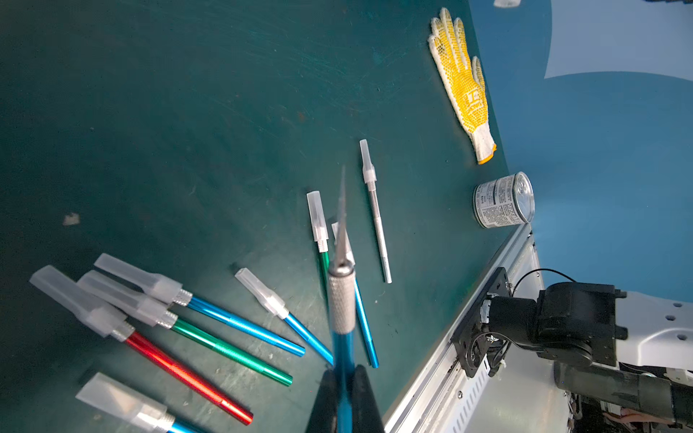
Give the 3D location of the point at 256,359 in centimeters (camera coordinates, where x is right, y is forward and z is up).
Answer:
(-6.1, 17.1, -8.5)

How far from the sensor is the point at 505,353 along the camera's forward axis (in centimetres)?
40.0

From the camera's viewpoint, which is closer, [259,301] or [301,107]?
[259,301]

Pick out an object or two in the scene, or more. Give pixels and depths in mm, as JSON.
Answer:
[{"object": "dark green tabletop", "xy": [188, 112], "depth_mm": 158}]

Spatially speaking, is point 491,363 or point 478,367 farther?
point 491,363

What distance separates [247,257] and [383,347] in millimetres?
166

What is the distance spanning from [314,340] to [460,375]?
24.9 cm

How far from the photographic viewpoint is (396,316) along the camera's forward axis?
0.267 m

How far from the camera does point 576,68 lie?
1.313 feet

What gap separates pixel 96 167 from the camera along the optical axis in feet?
0.427

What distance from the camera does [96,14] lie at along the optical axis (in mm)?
134

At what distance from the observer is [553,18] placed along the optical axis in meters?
0.390

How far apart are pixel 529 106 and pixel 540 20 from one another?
4.86 inches

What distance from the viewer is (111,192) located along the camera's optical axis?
13.3 centimetres

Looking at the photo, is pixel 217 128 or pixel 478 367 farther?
pixel 478 367

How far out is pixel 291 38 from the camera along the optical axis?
0.207 meters

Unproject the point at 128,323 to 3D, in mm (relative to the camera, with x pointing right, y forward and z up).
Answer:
(-118, 133, -48)

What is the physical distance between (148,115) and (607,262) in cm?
76.1
